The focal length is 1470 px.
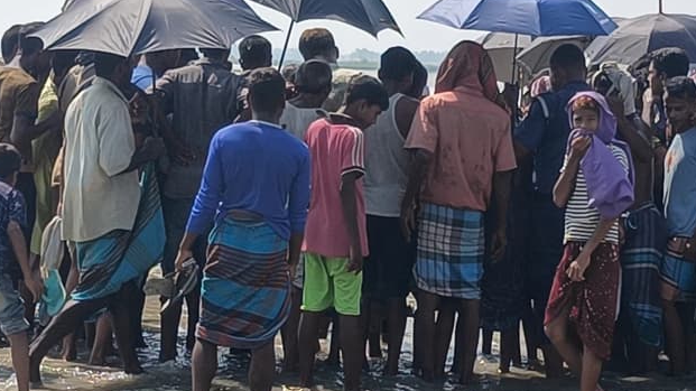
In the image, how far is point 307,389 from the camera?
26.9 feet

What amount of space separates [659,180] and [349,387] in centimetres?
228

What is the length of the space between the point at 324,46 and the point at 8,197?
2080 mm

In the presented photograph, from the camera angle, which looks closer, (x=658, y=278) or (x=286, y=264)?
(x=286, y=264)

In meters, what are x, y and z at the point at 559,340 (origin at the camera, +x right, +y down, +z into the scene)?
(1.10, 0.75, 7.58)

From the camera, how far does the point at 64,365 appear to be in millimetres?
8697

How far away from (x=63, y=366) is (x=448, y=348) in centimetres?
240

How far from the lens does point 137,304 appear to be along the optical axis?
867 centimetres

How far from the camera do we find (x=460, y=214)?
8124 mm

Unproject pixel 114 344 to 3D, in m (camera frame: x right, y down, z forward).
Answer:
(-1.43, 0.91, 9.03)

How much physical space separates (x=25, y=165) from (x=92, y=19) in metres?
1.40

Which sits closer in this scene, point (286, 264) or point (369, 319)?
point (286, 264)

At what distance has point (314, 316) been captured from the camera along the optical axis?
810cm

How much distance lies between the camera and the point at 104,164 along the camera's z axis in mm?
7967

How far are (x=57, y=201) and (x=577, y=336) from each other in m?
3.27

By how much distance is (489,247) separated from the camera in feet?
27.6

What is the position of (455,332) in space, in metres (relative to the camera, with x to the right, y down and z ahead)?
(0.69, 0.88, 9.40)

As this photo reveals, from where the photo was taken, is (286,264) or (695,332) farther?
(695,332)

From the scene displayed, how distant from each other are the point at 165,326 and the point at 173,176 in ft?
3.13

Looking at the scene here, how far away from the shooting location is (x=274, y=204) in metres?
6.89

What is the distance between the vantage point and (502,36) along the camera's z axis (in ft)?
38.9
